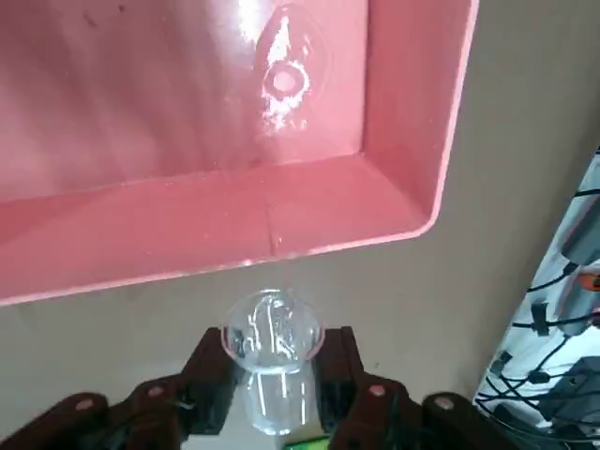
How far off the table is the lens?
26.4 centimeters

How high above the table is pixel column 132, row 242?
7.3 centimeters

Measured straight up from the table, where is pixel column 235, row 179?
1.6 centimeters

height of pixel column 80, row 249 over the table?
7.3 centimeters

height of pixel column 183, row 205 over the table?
4.1 centimeters

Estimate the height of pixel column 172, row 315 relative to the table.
0.0 centimeters

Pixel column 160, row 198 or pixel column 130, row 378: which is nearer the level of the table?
pixel column 130, row 378

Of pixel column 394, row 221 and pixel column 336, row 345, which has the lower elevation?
pixel column 394, row 221

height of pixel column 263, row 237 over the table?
8.9 centimeters

